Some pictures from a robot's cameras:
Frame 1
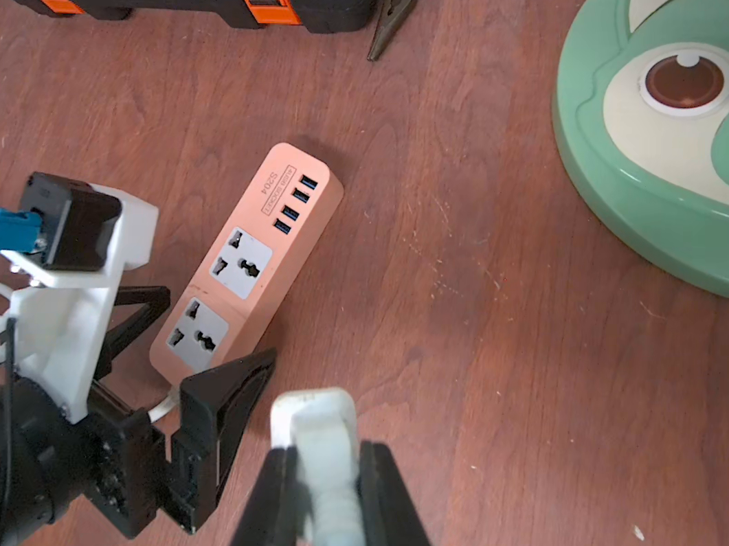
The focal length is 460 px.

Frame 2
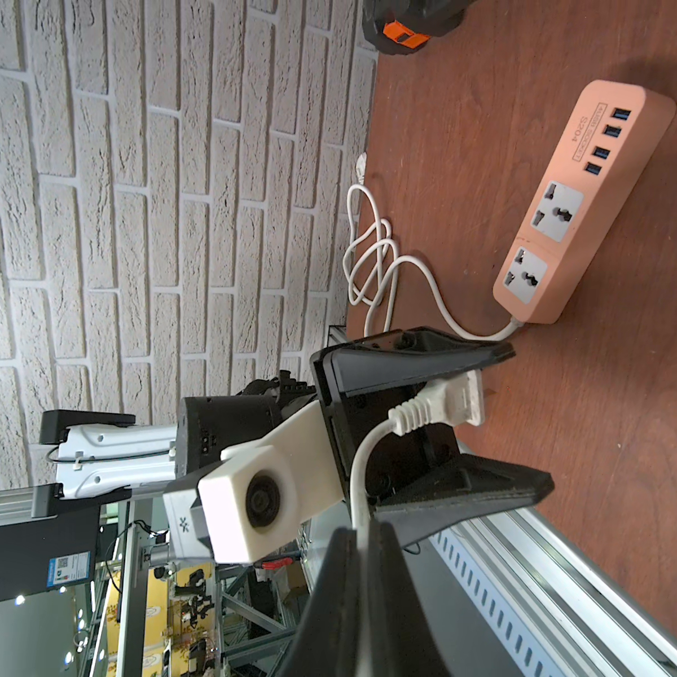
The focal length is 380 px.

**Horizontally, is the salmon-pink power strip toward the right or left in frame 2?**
right

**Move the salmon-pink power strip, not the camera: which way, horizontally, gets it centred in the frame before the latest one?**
right

